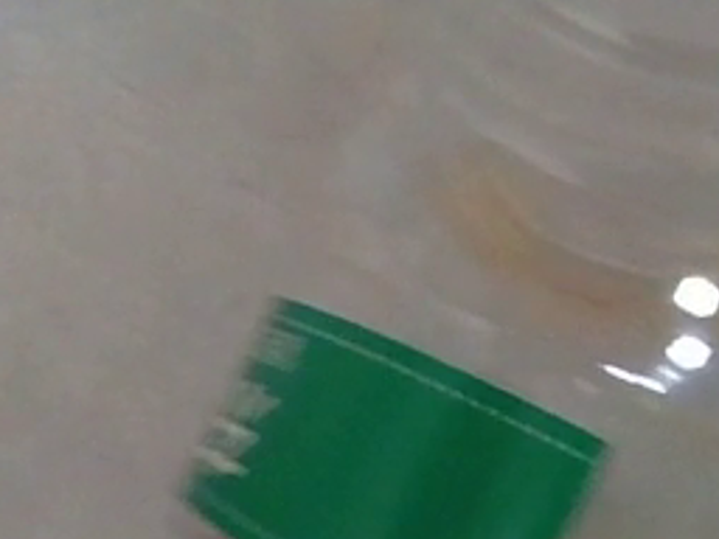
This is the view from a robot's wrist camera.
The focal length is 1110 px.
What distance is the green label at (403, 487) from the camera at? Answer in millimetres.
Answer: 77 millimetres
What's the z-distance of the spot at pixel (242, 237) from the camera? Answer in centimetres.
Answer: 13.6 centimetres
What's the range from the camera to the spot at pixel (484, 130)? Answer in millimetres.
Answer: 133 millimetres
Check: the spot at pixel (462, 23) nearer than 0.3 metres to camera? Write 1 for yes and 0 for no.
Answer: 1
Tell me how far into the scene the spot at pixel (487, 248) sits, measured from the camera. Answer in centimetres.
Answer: 13.0 centimetres
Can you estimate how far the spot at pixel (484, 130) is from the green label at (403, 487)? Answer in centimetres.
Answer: 6.6 centimetres
